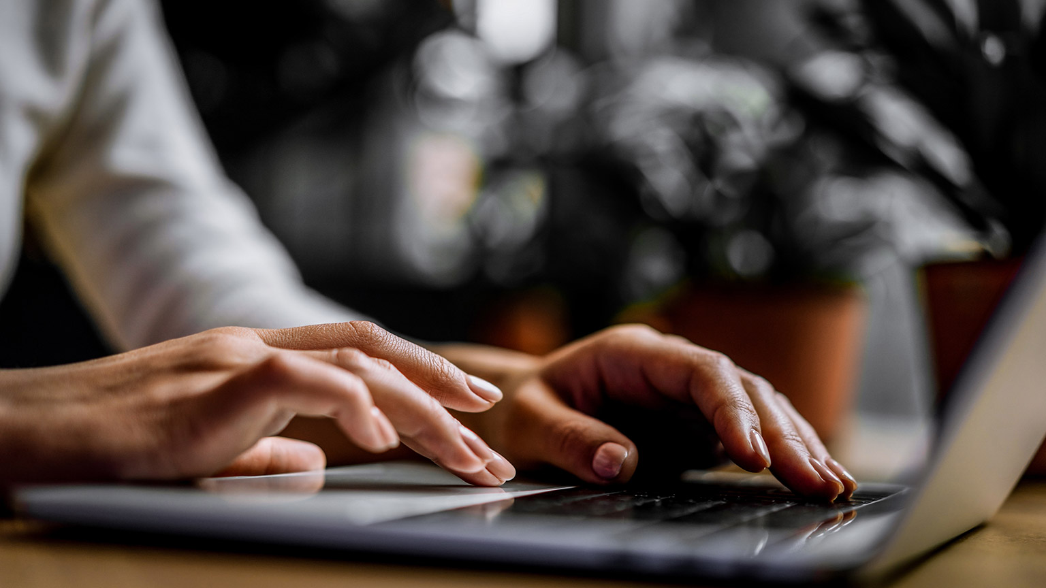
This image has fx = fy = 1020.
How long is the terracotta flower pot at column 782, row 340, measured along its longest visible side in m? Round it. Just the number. 0.13
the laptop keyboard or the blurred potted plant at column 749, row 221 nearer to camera laptop keyboard
